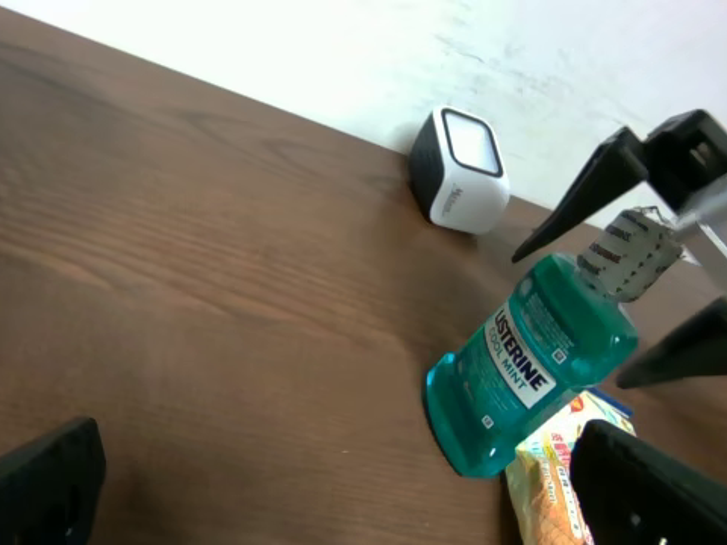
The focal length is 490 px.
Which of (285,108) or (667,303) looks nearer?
(285,108)

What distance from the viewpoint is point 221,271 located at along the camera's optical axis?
34.1 cm

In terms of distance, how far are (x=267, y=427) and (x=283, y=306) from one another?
0.096m

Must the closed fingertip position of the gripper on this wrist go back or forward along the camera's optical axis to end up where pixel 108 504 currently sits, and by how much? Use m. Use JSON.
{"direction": "forward", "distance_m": 0.111}

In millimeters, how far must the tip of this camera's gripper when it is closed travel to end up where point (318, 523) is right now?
174

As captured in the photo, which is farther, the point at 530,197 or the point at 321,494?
the point at 530,197

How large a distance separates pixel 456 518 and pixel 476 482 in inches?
1.25

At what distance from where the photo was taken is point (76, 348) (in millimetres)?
251

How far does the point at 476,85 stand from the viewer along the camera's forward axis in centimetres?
59.4

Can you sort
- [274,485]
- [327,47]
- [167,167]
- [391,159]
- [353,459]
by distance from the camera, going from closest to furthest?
1. [274,485]
2. [353,459]
3. [167,167]
4. [327,47]
5. [391,159]

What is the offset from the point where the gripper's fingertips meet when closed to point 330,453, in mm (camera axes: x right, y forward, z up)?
(-12, 179, -67)

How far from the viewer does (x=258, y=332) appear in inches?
12.44

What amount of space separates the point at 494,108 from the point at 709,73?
0.264 m

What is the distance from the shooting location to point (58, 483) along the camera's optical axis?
0.077m

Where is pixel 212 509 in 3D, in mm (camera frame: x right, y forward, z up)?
(-71, 224, -111)

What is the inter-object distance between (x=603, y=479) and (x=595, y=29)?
615 mm

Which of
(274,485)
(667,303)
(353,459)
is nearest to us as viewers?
(274,485)

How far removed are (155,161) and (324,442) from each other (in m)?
0.271

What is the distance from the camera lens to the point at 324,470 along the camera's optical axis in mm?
265

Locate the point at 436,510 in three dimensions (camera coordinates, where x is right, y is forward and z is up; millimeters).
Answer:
(41, 278, -135)

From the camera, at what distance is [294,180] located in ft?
1.555

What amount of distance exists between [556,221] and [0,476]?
0.236m

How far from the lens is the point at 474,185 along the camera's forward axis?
1.676ft

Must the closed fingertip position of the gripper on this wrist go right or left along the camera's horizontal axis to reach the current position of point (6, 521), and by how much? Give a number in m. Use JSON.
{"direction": "left", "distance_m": 0.044}

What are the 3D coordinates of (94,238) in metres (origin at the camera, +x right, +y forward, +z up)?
(-0.176, 0.311, 0.022)

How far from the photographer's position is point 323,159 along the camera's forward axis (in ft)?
1.751

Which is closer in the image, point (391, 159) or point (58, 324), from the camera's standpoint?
point (58, 324)
